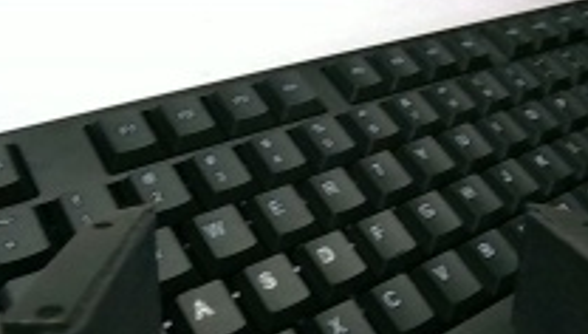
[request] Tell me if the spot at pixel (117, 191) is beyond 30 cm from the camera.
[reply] no
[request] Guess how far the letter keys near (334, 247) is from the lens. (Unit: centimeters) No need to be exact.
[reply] about 17 cm
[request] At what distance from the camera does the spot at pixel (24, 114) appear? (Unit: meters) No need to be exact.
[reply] about 0.20 m
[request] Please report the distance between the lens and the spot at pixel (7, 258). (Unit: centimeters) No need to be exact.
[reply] about 14 cm
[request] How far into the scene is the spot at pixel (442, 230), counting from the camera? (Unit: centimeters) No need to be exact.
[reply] about 18 cm
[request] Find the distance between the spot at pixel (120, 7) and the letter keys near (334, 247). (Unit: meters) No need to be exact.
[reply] about 0.14 m
